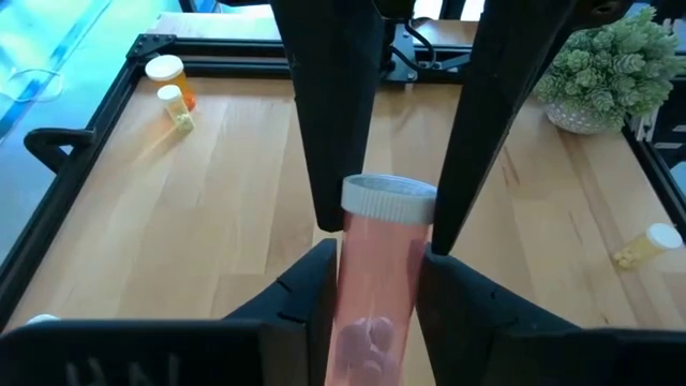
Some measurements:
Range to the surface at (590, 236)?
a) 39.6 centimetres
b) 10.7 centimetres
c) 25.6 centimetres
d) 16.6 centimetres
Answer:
a)
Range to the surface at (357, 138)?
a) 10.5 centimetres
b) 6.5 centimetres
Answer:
a)
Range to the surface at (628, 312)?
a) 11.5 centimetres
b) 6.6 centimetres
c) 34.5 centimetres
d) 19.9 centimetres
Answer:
c)
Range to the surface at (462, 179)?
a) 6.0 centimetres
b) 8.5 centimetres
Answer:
b)
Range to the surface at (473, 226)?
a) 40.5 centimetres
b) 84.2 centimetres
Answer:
a)
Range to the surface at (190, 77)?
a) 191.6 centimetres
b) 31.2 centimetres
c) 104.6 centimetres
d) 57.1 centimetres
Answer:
d)
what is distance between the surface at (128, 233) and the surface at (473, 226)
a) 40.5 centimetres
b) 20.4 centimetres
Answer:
a)
